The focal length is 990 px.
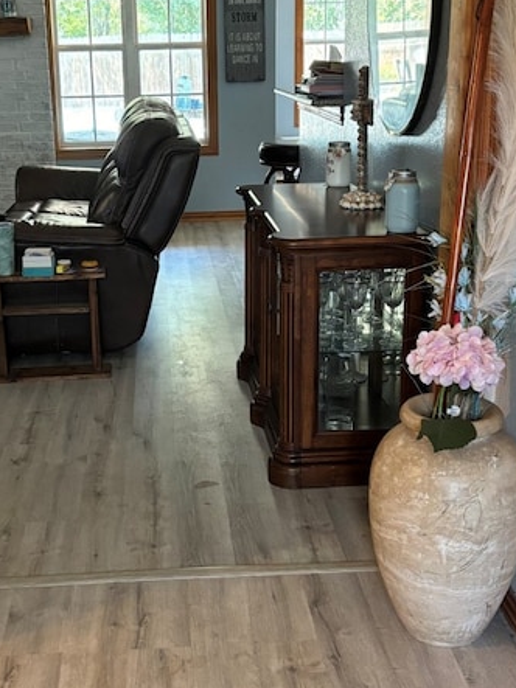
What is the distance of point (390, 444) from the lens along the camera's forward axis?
2.32 meters

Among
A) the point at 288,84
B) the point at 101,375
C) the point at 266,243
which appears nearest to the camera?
the point at 266,243

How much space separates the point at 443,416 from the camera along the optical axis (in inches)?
87.5

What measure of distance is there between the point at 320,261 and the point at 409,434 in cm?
82

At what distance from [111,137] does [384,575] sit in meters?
5.82

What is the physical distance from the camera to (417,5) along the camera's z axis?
3.17 m

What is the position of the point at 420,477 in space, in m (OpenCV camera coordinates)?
(0.36, 0.30, 2.21)

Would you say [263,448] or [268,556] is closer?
[268,556]

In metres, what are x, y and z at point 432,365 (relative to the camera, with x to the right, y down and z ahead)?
(0.37, 0.05, 2.12)

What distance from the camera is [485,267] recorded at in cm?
222

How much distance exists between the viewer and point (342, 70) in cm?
420

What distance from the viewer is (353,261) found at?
298cm

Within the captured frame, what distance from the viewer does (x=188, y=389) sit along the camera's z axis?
4071mm

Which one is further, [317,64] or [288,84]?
[288,84]

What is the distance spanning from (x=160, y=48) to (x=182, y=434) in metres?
4.66

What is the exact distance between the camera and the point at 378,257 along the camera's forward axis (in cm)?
298

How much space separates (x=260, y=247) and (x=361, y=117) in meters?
0.59

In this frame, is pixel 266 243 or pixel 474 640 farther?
pixel 266 243

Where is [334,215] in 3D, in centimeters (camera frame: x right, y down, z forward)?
(25, -42, 327)

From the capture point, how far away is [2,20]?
694 centimetres

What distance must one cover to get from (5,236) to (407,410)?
2286 millimetres

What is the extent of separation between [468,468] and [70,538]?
124cm

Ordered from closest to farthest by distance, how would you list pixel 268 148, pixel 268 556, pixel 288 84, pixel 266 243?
pixel 268 556, pixel 266 243, pixel 268 148, pixel 288 84
